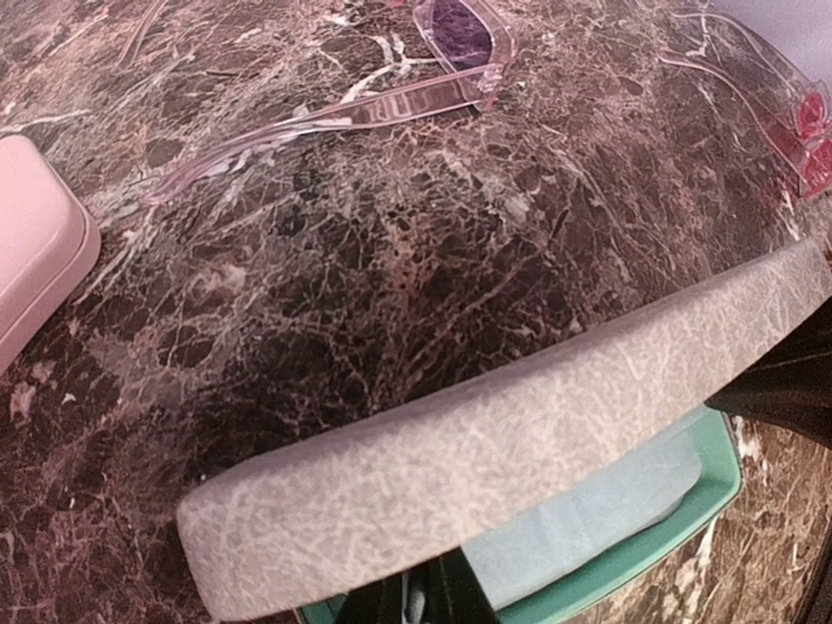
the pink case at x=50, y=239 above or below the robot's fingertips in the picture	above
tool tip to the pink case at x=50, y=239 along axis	4.5 cm
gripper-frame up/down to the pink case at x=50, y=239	up 6.4 cm
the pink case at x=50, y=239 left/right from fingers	left 11.4 cm
